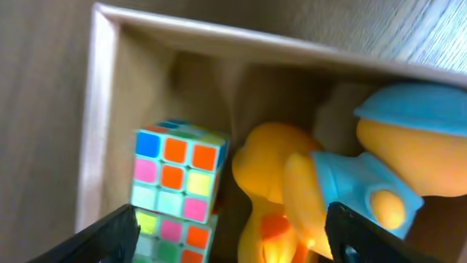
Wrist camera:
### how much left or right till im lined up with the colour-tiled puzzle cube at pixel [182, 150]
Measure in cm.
left by 3 centimeters

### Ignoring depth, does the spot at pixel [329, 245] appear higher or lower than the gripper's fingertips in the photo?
lower

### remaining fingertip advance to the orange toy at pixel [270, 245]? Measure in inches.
1 inch

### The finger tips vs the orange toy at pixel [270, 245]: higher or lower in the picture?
higher

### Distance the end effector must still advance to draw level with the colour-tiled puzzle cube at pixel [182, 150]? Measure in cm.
6 centimeters

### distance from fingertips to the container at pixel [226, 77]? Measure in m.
0.13 meters

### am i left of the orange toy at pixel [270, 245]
yes

